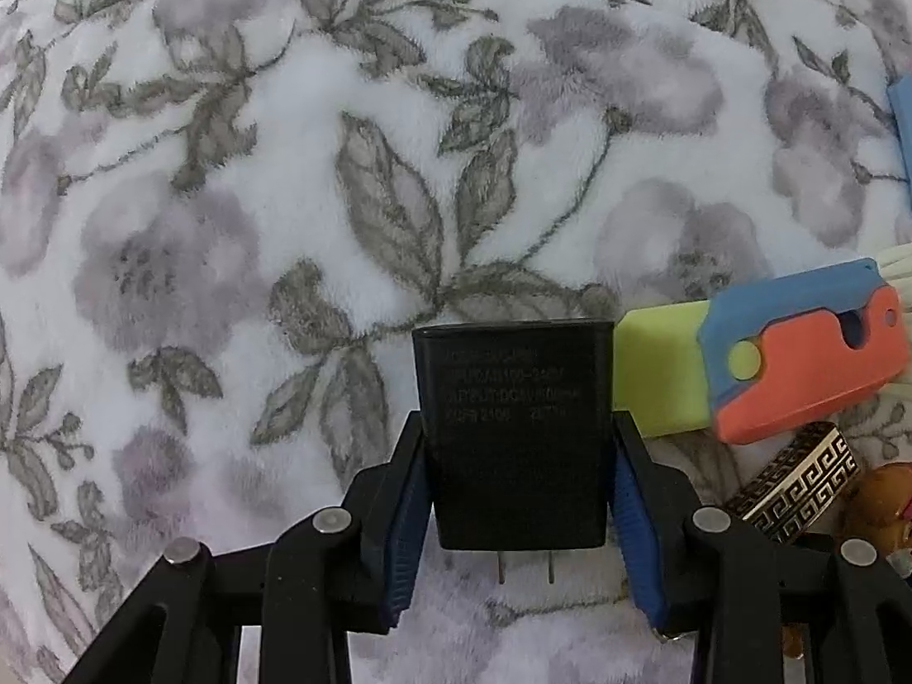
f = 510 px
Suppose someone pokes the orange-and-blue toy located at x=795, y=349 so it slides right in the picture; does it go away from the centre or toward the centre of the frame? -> Away from the centre.
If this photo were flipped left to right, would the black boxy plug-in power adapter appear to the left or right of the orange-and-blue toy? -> Right.
